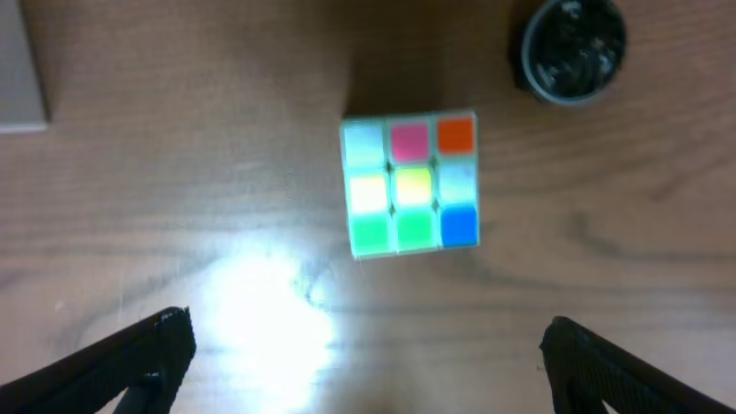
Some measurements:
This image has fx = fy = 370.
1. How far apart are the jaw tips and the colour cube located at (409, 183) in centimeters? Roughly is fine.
8 centimeters
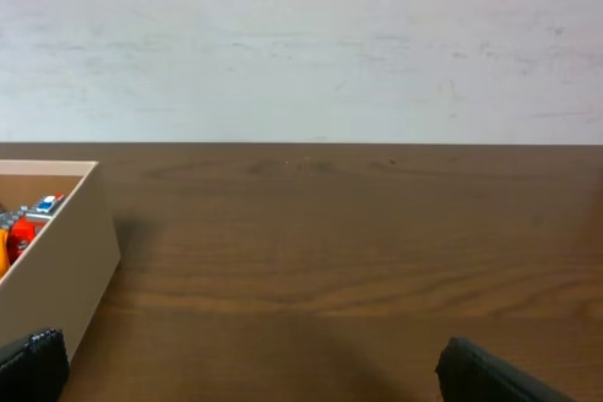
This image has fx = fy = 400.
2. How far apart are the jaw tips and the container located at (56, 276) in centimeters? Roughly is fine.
22 centimeters
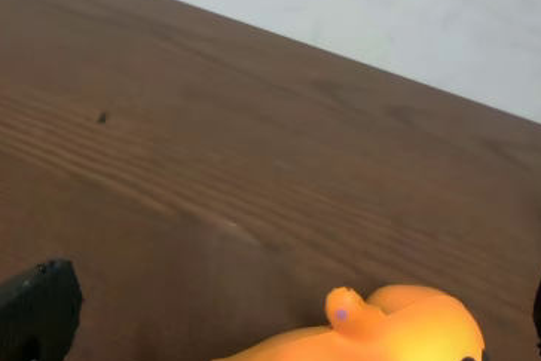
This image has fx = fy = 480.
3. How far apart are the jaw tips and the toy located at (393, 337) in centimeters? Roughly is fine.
14 centimeters
